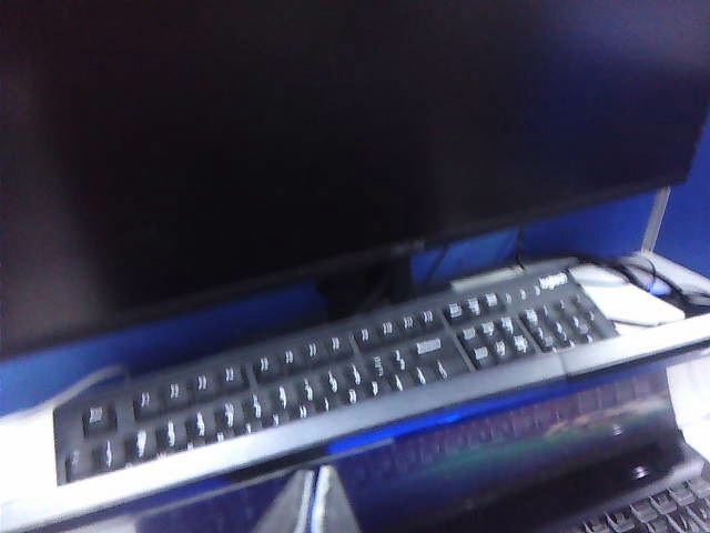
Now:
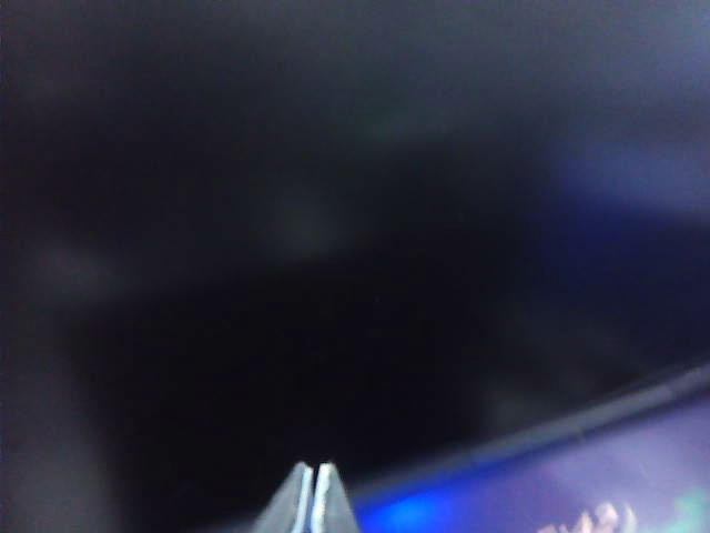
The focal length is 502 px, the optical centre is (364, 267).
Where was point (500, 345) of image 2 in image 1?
[459, 145]
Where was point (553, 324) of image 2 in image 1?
[512, 130]
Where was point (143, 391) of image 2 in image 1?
[113, 132]
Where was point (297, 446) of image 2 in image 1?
[261, 214]
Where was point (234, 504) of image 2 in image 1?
[204, 260]
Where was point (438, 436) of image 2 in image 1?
[394, 228]
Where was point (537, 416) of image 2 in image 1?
[489, 223]
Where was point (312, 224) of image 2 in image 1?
out of view
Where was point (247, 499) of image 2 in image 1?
[216, 257]
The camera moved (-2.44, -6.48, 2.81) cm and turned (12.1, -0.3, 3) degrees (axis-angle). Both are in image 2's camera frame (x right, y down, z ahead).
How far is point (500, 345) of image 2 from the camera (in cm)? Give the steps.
In image 1: (459, 145)
Lens distortion: small
Corrected for the turn = (459, 145) rotated by (-12.1, 0.3, -3) degrees = (455, 249)
Disparity in y = 249 - 345 = -96 px
Pixels from centre = 249 - 267 = -18 px
Depth = (focal length * move down - pixels from centre * move ahead) / disparity = (502 * (-6.48) - (-18) * 2.81) / (-96) = (-3252.96 - (-50.58)) / (-96) = -3202.38 / (-96) = 33.4 cm
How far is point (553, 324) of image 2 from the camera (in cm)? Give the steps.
In image 1: (512, 130)
Lens distortion: small
Corrected for the turn = (512, 130) rotated by (-12.1, 0.3, -3) degrees = (505, 232)
Disparity in y = 232 - 324 = -92 px
Pixels from centre = 232 - 267 = -35 px
Depth = (focal length * move down - pixels from centre * move ahead) / disparity = (502 * (-6.48) - (-35) * 2.81) / (-92) = (-3252.96 - (-98.35)) / (-92) = -3154.61 / (-92) = 34.3 cm
